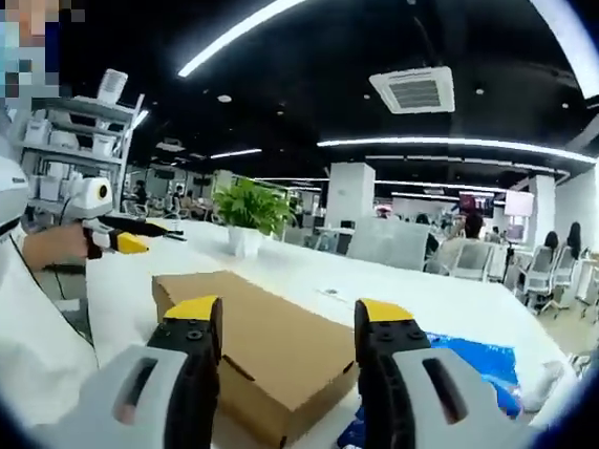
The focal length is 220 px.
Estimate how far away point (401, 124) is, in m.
3.144
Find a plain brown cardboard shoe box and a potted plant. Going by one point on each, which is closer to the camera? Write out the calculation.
Plain brown cardboard shoe box: pixel (287, 369), depth ≈ 14.6 cm
Potted plant: pixel (255, 213), depth ≈ 89.0 cm
Compare the depths: 14.6 < 89.0
Closer to the camera: plain brown cardboard shoe box
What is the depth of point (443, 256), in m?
2.030
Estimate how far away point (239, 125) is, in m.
4.271
